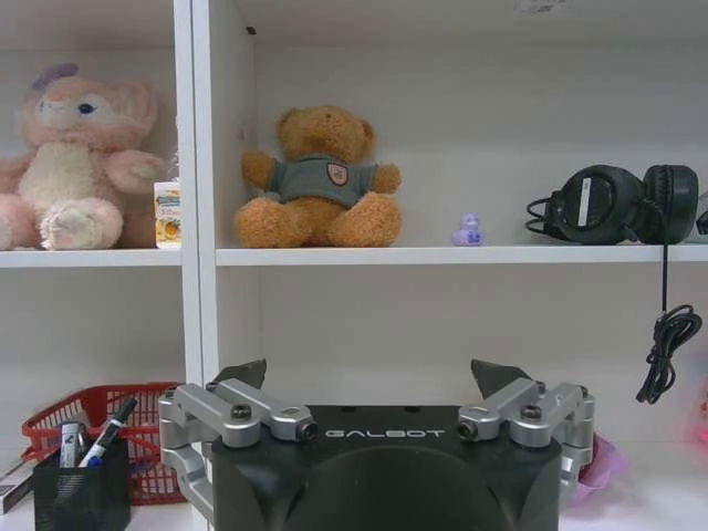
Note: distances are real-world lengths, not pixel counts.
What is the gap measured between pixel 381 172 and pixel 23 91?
1.998 ft

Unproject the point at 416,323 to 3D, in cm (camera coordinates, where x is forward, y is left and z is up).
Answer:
(73.3, -11.4, -9.2)

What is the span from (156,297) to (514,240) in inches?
23.87

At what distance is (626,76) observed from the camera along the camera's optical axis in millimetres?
701

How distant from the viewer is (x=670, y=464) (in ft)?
2.209

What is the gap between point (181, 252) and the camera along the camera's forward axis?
0.486m

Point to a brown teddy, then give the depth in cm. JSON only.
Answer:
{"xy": [318, 181], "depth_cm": 59.0}

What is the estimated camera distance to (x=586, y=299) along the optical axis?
729 mm

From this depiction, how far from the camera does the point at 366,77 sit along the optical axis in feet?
2.305

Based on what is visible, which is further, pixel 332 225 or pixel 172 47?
pixel 172 47

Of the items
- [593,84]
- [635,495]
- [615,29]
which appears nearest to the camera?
[635,495]

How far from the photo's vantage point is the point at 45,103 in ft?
1.921

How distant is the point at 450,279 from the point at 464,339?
104 mm

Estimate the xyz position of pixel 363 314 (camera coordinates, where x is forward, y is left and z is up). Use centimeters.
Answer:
(73.2, -2.4, -7.7)

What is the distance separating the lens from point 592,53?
2.290ft

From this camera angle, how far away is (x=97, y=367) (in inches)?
29.07

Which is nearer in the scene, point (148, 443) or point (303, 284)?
point (148, 443)

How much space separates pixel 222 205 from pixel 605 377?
68.2 cm
